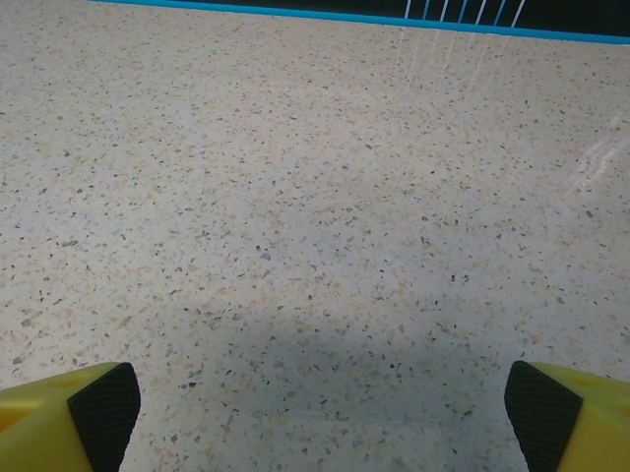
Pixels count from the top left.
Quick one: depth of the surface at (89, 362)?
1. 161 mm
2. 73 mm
1
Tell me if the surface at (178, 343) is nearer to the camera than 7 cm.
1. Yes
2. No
2
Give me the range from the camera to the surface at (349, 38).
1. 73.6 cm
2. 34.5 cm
2
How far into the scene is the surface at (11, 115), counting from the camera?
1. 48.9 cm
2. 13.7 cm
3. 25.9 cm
3
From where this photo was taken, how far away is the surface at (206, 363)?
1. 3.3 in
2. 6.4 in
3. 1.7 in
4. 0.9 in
2
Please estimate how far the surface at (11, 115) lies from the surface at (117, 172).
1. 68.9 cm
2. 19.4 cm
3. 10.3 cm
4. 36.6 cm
3
